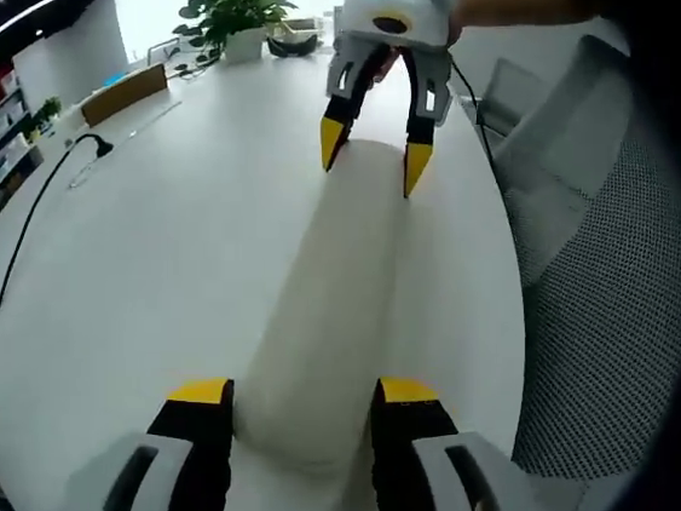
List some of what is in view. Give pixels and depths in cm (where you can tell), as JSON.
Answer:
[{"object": "long white cutlery case", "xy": [333, 286]}, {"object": "grey mesh chair", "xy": [613, 286]}, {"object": "potted plant", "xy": [231, 11]}, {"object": "white table", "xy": [151, 248], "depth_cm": 16.6}, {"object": "black cable", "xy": [16, 258]}]

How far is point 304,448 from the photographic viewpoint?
7.7cm

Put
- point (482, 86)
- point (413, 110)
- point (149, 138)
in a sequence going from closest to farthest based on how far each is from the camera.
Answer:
point (413, 110), point (149, 138), point (482, 86)

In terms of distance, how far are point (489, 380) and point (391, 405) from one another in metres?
0.086

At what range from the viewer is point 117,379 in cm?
10.2

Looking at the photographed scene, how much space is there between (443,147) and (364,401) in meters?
0.296

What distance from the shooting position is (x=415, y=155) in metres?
0.190

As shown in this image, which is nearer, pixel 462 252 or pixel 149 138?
pixel 462 252

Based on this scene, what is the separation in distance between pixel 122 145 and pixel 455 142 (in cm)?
53.3

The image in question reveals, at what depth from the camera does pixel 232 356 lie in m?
0.126

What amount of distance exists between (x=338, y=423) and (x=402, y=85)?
588 millimetres

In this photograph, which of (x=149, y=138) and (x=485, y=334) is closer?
(x=485, y=334)

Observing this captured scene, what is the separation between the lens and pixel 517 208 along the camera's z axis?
0.773 ft

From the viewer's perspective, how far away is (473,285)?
16.4cm

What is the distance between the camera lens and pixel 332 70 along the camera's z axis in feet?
0.584

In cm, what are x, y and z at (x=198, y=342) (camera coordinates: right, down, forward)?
(-8.2, 5.1, 12.8)

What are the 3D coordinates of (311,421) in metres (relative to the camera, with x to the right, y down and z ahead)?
(-0.010, 0.063, 0.083)

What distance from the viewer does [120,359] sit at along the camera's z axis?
11.1 cm
